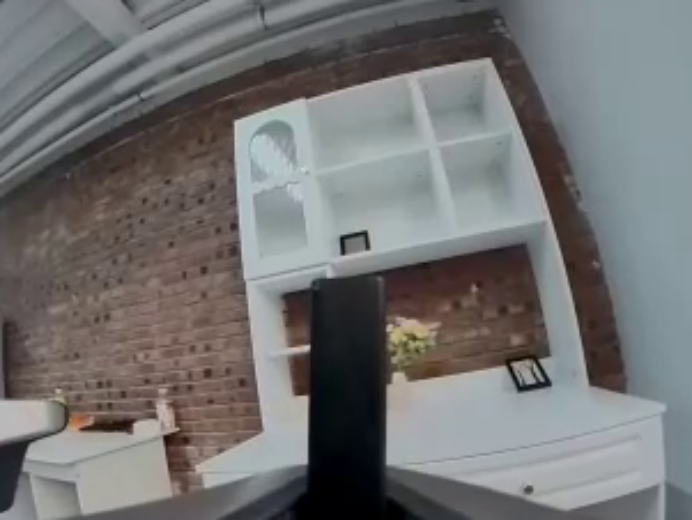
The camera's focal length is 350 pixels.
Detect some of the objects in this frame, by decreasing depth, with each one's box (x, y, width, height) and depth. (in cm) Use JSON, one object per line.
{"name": "yellow flower bouquet", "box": [386, 318, 55, 55], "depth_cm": 108.5}
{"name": "black picture frame", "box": [506, 357, 46, 36], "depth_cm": 103.9}

